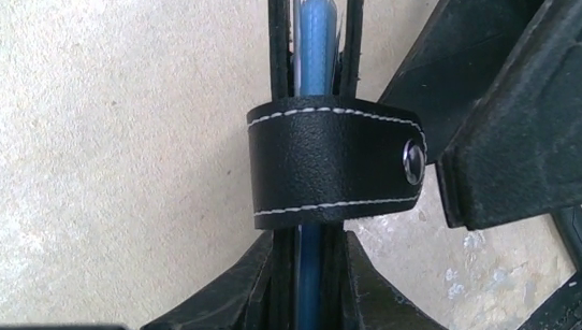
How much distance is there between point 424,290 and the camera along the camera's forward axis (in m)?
0.206

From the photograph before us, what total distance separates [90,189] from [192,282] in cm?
5.0

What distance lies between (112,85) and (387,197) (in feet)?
0.409

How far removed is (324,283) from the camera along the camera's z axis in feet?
0.319

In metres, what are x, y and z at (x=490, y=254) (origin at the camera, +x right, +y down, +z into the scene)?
(0.097, 0.044, 0.216)

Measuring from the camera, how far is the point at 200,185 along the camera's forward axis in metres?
0.181

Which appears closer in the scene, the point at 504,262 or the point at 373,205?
the point at 373,205

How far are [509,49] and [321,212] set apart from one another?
82mm

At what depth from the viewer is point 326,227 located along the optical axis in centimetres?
9.6

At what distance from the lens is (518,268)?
22.1cm

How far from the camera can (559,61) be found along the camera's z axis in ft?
0.224

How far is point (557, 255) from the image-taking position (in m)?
0.227

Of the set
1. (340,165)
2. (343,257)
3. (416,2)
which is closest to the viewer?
(340,165)

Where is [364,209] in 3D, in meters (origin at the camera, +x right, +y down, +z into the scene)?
(0.013, 0.008, 0.082)

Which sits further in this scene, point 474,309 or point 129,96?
point 474,309

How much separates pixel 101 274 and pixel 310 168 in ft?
0.402

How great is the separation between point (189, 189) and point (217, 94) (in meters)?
0.038

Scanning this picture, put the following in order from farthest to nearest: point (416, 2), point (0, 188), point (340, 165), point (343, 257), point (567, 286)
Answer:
1. point (567, 286)
2. point (416, 2)
3. point (0, 188)
4. point (343, 257)
5. point (340, 165)

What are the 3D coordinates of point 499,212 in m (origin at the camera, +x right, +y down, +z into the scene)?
(0.033, 0.008, 0.071)

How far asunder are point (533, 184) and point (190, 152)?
0.134 metres

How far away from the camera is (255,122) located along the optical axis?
0.087m

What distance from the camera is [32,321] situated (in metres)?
0.166

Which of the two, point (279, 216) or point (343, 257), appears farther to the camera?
point (343, 257)
